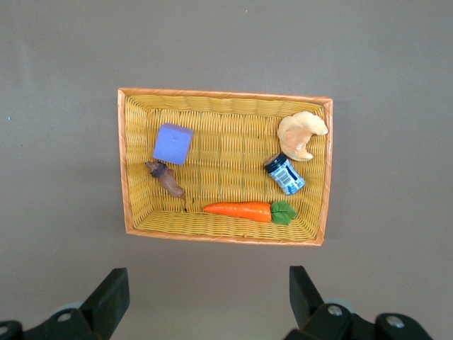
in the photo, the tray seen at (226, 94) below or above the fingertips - Above
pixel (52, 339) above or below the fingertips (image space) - Below
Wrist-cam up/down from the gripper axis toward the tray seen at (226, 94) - Up
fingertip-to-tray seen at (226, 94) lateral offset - 12 mm to the right
